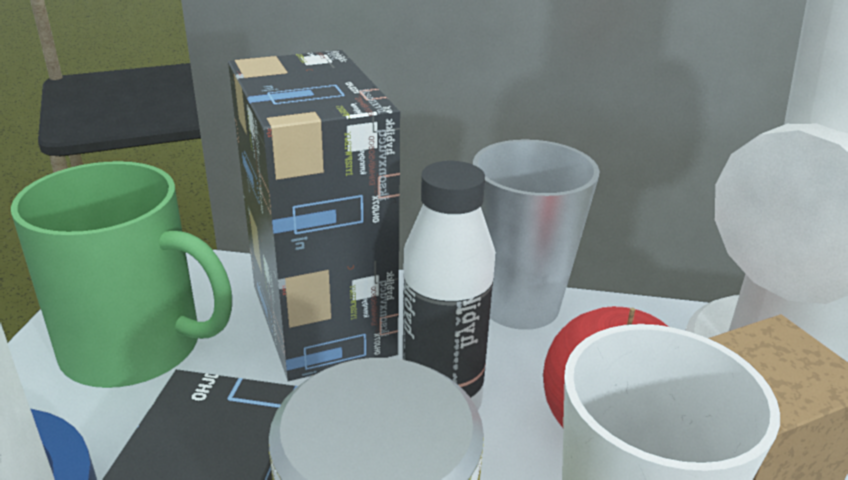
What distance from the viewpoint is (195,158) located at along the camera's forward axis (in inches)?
97.89

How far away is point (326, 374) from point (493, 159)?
0.761 feet

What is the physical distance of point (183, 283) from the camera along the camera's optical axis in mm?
433

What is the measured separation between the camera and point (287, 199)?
0.374 meters

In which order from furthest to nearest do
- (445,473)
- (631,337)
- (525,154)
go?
(525,154) > (631,337) > (445,473)

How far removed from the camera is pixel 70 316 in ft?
1.315

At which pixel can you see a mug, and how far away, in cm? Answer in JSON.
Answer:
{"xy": [116, 273], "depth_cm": 39.1}

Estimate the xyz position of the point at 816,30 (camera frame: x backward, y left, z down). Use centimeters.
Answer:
(-32.6, -16.9, -9.0)

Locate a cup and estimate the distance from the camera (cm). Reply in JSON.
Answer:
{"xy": [534, 225], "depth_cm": 42.9}

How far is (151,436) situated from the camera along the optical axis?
0.359 m

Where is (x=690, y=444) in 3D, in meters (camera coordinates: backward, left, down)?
(-0.312, -0.110, 0.085)

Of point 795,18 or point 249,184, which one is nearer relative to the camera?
point 249,184

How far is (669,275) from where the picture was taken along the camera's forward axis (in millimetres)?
729

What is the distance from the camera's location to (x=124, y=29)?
3665 millimetres

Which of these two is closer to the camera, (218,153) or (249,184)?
(249,184)

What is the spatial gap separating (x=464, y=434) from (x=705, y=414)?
11.0 centimetres

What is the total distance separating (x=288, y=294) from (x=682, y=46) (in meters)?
0.401

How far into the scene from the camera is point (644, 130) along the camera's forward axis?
0.657 metres

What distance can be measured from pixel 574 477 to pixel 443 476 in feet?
0.211
